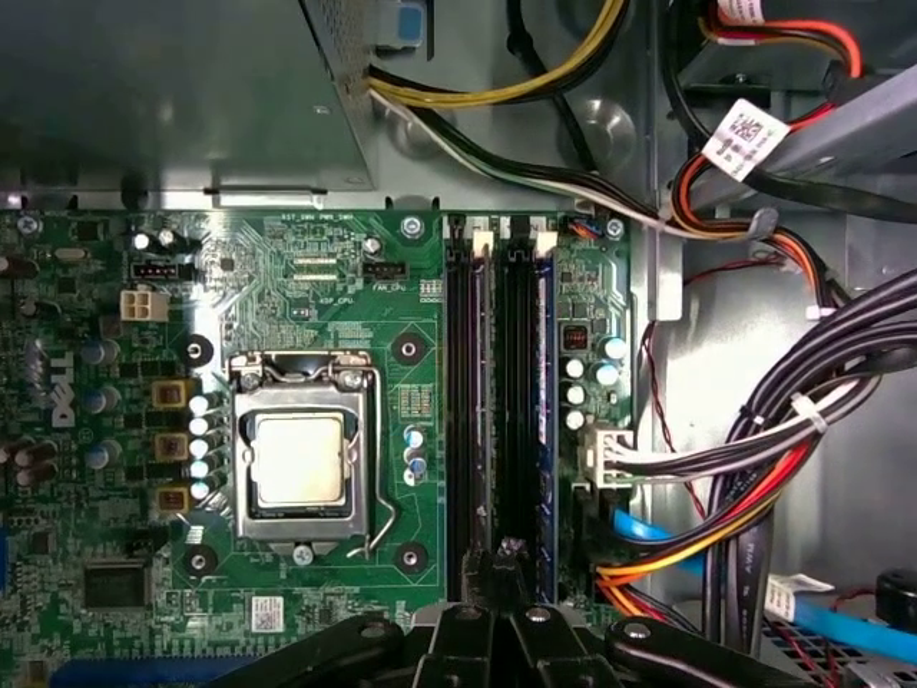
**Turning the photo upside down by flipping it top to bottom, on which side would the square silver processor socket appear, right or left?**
left

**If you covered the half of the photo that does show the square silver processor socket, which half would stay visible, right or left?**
right

